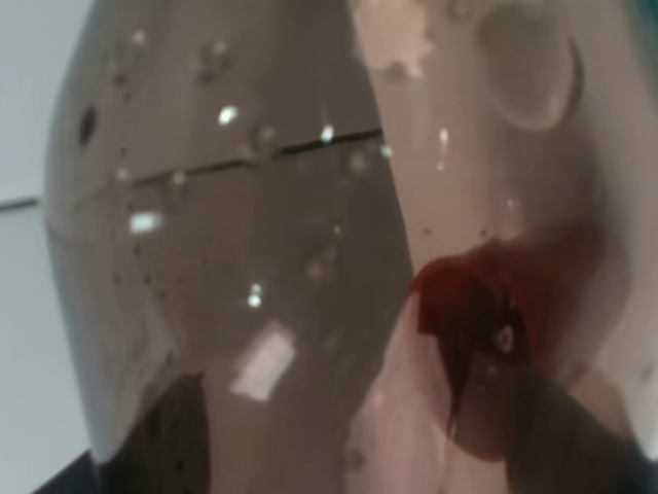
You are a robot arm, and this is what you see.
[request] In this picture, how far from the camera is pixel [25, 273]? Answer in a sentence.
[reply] That's 42.0 centimetres.
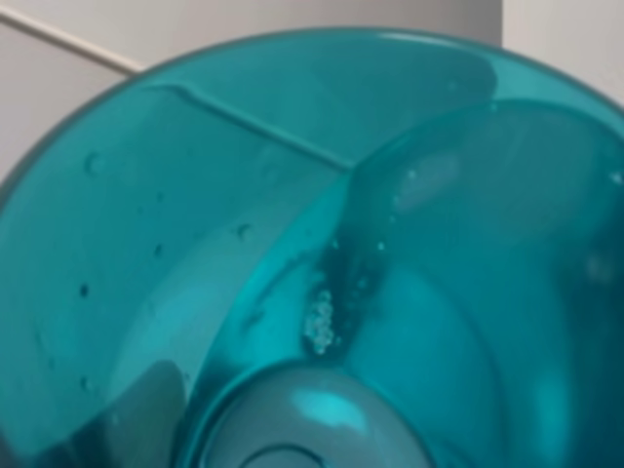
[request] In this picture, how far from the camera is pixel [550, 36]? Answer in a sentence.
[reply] That's 27.4 centimetres.
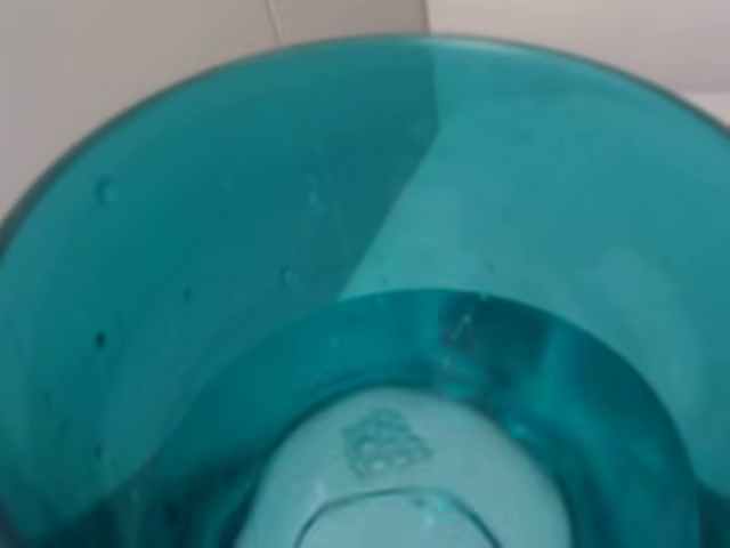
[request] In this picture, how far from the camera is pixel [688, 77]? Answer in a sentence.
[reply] That's 67.3 centimetres.
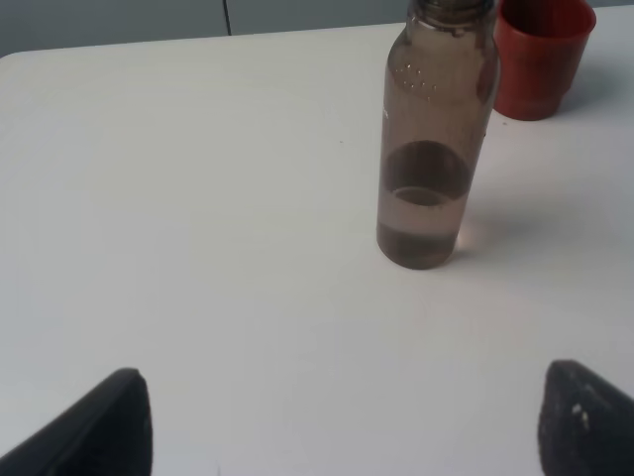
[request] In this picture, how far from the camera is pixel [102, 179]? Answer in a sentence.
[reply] That's 49.9 centimetres.
